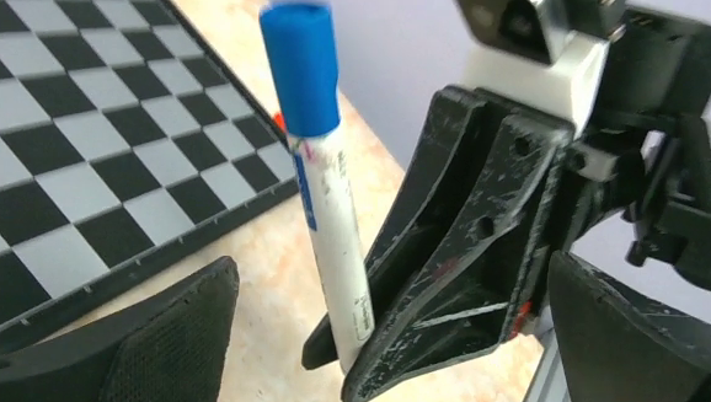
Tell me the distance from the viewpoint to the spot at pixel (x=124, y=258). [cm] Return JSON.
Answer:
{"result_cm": 33.2}
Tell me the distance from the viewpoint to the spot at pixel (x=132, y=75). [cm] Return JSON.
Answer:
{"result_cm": 42.9}
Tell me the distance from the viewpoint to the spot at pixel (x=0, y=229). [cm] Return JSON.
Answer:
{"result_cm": 29.6}
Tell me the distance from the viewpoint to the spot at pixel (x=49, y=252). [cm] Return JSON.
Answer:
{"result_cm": 30.6}
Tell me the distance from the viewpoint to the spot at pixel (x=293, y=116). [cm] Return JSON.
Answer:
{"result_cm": 13.4}
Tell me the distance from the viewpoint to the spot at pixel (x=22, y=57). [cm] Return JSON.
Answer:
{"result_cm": 37.2}
